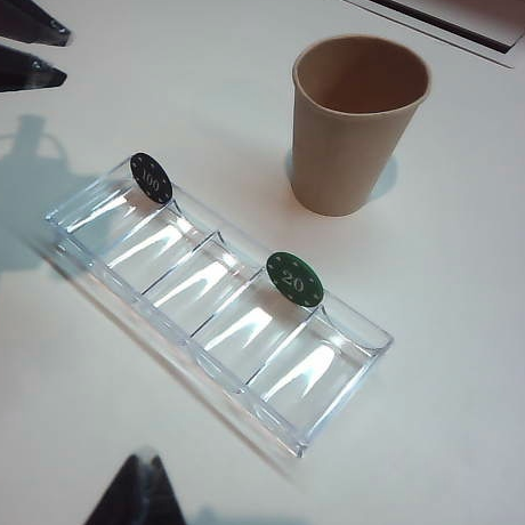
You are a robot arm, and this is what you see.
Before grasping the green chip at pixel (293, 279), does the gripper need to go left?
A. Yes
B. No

B

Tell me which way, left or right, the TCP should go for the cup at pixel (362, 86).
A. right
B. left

A

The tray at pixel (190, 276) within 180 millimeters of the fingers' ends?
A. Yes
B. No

B

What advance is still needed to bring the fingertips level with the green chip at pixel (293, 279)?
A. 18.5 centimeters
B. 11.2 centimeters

A

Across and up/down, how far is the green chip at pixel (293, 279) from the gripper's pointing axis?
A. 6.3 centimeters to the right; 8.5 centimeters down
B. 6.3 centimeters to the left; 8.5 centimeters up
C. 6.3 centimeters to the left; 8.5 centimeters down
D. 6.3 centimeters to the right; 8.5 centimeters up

A

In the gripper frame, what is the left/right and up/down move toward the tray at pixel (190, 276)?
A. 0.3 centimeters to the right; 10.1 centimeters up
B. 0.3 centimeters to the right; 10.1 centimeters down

B

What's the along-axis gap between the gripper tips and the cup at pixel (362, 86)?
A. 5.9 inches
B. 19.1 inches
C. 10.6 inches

C

